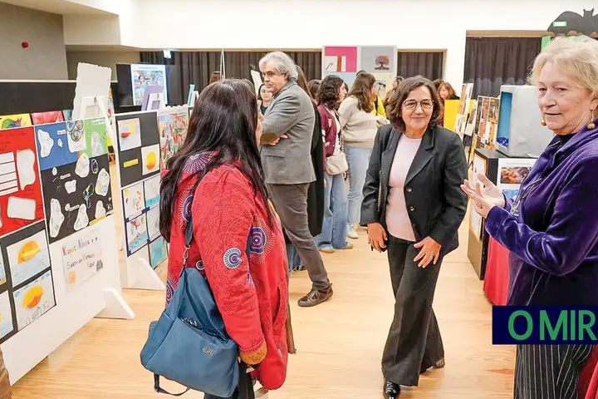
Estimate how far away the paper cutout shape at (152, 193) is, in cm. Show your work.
Opposite edges: (152, 176), (152, 207)
Real span ≈ 23.0 cm
Span in the image = 207 − 176 = 31 px
Focal length ≈ 480 px
Distance from the camera = focal length × real span ÷ span in the image = 480 × 23.0 ÷ 31 = 356.1 cm
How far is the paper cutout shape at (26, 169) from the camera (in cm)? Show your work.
Opposite edges: (24, 149), (24, 189)
Real span ≈ 18.9 cm
Span in the image = 189 − 149 = 40 px
Distance from the camera = focal length × real span ÷ span in the image = 480 × 18.9 ÷ 40 = 226.8 cm
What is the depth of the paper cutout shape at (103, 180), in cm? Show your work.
Opposite edges: (105, 169), (100, 195)
Real span ≈ 16.3 cm
Span in the image = √((105 − 100)² + (195 − 169)²) = 26 px
Distance from the camera = focal length × real span ÷ span in the image = 480 × 16.3 ÷ 26 = 300.9 cm
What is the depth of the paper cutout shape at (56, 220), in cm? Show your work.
Opposite edges: (57, 199), (54, 237)
Real span ≈ 20.4 cm
Span in the image = √((57 − 54)² + (237 − 199)²) = 38 px
Distance from the camera = focal length × real span ÷ span in the image = 480 × 20.4 ÷ 38 = 257.7 cm
